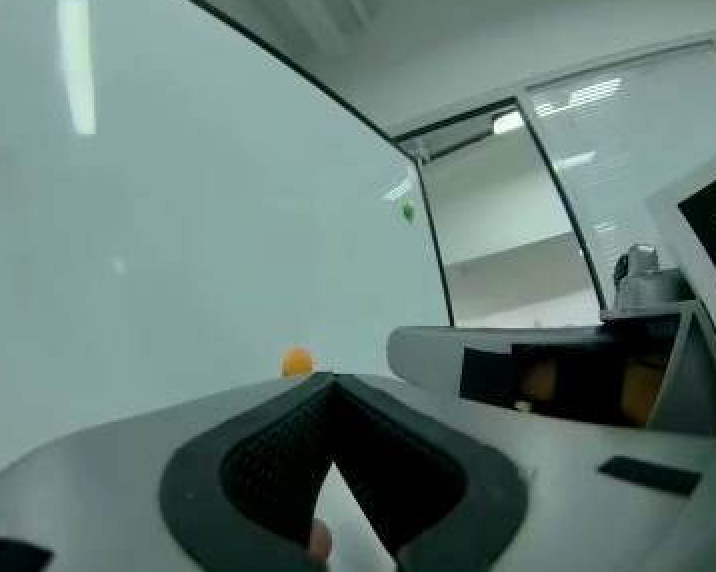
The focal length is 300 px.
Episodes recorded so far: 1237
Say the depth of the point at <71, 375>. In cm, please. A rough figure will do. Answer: 13
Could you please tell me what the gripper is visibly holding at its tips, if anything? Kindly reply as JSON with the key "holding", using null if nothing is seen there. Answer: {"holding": null}
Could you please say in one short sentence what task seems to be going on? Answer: The exact task isn't clear, but the gripper is facing a large, glossy white board with an orange object near its lower edge.
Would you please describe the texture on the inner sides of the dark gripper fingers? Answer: A fine, mesh-like texture
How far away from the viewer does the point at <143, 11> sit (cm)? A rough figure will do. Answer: 17
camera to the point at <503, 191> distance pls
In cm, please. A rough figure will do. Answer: 280
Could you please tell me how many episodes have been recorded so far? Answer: 1237 episodes
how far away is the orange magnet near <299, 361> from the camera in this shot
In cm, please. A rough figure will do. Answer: 26
